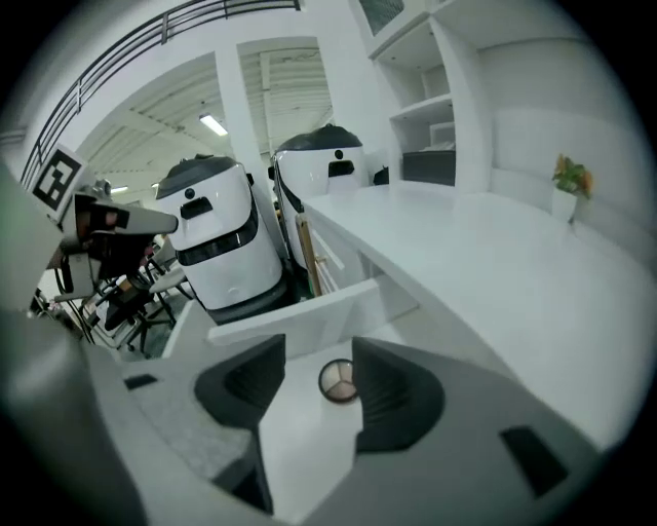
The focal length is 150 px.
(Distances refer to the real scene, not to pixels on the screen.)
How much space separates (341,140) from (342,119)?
2.162ft

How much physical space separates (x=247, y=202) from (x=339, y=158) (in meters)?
0.56

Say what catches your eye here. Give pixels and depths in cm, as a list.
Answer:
- compact (336, 380): 14.5 cm

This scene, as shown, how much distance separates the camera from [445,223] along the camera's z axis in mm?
168

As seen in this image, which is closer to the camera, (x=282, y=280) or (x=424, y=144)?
(x=424, y=144)

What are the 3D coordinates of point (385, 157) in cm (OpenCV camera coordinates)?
(40.3, -65.0, 81.4)

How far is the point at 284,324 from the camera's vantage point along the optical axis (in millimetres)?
154

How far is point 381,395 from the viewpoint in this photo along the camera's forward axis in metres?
0.06

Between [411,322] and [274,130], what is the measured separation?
5.13m

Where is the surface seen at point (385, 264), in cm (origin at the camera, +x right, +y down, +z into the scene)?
(5.7, 0.2, 13.0)

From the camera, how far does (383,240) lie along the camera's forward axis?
0.15m

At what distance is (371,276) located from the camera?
191 millimetres

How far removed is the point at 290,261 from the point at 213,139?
13.335 ft

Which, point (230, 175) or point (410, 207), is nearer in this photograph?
point (410, 207)

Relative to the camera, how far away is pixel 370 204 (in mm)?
292

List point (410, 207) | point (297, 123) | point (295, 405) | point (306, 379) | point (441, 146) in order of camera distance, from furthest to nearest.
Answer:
point (297, 123)
point (441, 146)
point (410, 207)
point (306, 379)
point (295, 405)

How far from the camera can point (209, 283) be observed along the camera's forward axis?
797 mm

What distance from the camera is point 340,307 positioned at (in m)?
0.16
